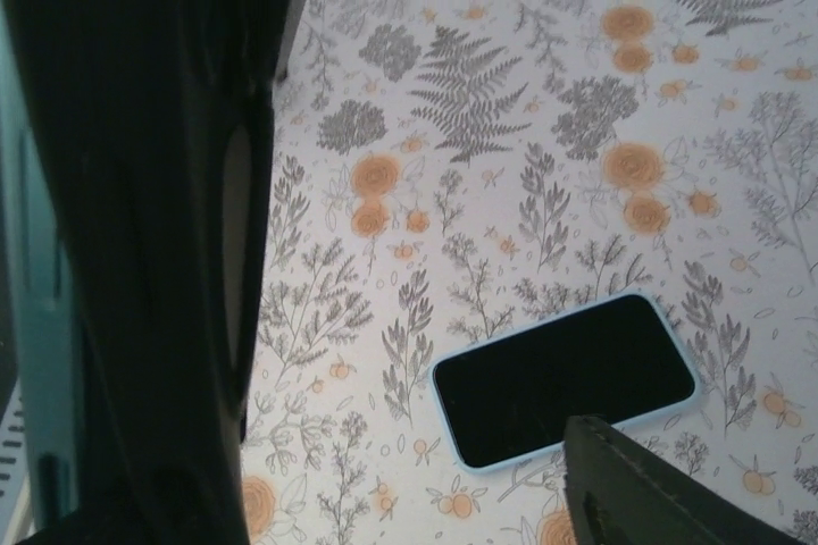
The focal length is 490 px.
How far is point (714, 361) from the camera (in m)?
0.29
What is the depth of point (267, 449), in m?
0.33
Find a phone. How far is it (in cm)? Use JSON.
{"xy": [598, 363], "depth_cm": 29.6}
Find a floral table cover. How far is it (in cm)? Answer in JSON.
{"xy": [550, 153], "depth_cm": 37.5}
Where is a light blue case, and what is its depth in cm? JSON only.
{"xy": [687, 402], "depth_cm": 28.1}
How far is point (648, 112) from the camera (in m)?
0.37
